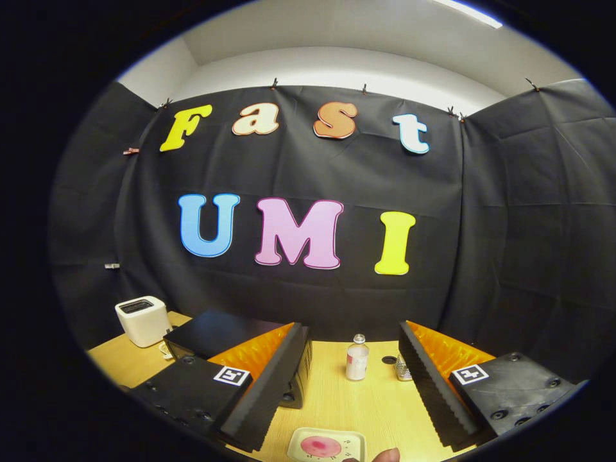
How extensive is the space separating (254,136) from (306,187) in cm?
39.5

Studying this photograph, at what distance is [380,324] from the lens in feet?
2.720

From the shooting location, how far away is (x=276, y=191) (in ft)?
2.864

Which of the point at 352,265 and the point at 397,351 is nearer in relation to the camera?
the point at 397,351

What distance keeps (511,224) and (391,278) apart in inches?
23.35

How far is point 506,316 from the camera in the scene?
469 mm

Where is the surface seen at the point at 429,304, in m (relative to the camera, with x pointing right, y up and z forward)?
(0.565, -0.406, 0.821)

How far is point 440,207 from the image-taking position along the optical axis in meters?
0.829

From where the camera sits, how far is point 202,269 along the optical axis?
893mm

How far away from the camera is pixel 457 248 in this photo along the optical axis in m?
0.820

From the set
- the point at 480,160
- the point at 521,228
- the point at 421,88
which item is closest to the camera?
the point at 521,228

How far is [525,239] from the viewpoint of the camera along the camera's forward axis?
0.458m

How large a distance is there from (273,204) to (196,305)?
0.695 meters

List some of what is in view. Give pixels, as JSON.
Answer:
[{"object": "small white plate", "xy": [298, 440]}, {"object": "wooden table", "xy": [332, 404]}, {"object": "white boxy appliance", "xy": [142, 321]}, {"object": "small clear bottle", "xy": [357, 361]}, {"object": "black toaster oven", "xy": [210, 332]}]

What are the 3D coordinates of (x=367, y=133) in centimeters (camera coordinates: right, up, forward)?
(25.4, 52.3, 85.1)

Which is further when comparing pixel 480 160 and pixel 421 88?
pixel 421 88

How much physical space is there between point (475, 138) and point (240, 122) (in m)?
1.201

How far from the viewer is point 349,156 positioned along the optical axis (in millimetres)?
857
